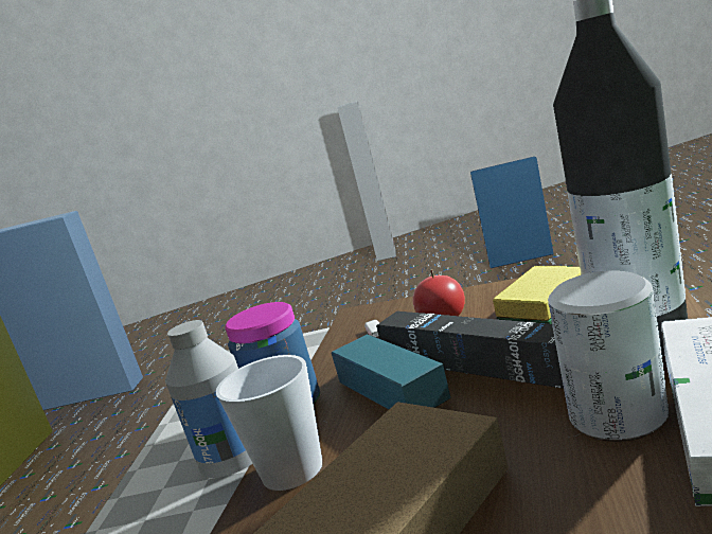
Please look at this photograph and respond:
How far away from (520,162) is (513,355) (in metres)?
2.23

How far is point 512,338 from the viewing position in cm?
57.4

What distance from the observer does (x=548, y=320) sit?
677 mm

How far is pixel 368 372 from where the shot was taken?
0.61 meters

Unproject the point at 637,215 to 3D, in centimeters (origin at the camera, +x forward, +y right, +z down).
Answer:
(52.3, 23.4, -4.3)

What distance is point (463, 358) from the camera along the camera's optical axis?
2.040ft

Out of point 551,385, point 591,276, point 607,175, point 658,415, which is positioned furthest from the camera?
point 551,385

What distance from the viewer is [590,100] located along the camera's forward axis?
1.659ft

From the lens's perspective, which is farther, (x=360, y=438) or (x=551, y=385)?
(x=551, y=385)

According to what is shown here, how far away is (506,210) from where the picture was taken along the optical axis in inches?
107.75

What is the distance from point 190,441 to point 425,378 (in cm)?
21.1

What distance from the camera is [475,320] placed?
2.078ft

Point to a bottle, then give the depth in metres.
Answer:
(619, 160), 0.512 metres

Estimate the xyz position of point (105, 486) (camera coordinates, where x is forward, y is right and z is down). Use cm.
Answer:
(190.7, -71.7, 63.2)

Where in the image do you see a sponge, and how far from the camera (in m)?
(532, 295), 0.695 m

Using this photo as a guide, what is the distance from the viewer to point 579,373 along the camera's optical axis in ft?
1.51

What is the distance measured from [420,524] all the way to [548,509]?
0.308 ft

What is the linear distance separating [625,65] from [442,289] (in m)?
0.32

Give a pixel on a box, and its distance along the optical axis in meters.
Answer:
(479,345), 0.601 meters

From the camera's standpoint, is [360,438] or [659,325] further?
[659,325]
